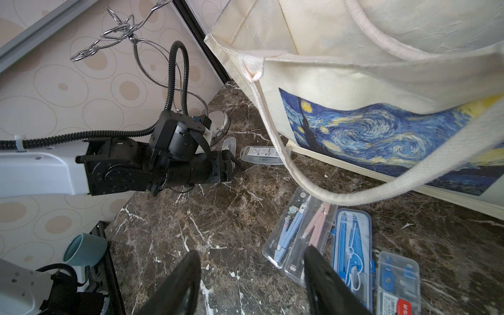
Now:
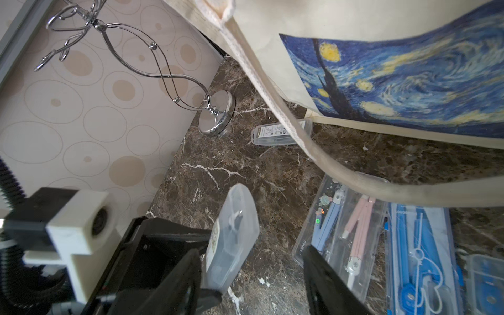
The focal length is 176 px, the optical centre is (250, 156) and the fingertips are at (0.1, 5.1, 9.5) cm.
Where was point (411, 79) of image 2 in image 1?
[347, 131]
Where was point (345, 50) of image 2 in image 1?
[314, 107]
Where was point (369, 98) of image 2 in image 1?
[327, 138]
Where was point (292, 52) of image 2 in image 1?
[285, 100]
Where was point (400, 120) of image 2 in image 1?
[345, 156]
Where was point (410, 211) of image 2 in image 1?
[349, 221]
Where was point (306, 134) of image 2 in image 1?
[289, 159]
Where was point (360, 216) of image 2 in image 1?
[316, 222]
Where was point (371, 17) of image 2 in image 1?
[326, 96]
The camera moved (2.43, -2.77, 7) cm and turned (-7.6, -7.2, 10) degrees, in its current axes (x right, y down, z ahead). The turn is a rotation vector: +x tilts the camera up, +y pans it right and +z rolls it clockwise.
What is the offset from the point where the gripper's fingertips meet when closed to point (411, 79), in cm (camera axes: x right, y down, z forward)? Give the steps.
In image 1: (347, 131)
Lens distortion: small
Without the rotation = (347, 131) rotated by (7.6, 7.2, -10) degrees = (374, 83)
Parallax in x = 374 - 411 = -37 px
Pixels from centre = 374 - 250 = 124 px
Depth = (focal length * move right - pixels from centre * move ahead) / parallax = (176 * 2.43 - 124 * 7) / (-37) = (427.68 - 868) / (-37) = -440.32 / (-37) = 11.9 cm
Right of the camera: about 10.9 cm
Down from the camera: about -4.9 cm
Offset = (right, down, depth) - fingertips = (10.9, -4.9, 11.9) - (0.1, 5.1, 9.5) = (10.8, -10.0, 2.4) cm
Between the fingers? no
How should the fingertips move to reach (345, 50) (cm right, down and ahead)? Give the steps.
In image 1: (314, 107)
Lens distortion: small
Without the rotation = (314, 107) rotated by (7.6, 7.2, -10) degrees = (332, 63)
Parallax in x = 332 - 345 = -13 px
Pixels from centre = 332 - 250 = 82 px
Depth = (focal length * move right - pixels from centre * move ahead) / parallax = (176 * 2.43 - 82 * 7) / (-13) = (427.68 - 574) / (-13) = -146.32 / (-13) = 11.3 cm
Right of the camera: about 6.1 cm
Down from the camera: about -6.4 cm
Offset = (right, down, depth) - fingertips = (6.1, -6.4, 11.3) - (0.1, 5.1, 9.5) = (6.0, -11.5, 1.8) cm
Between the fingers? no
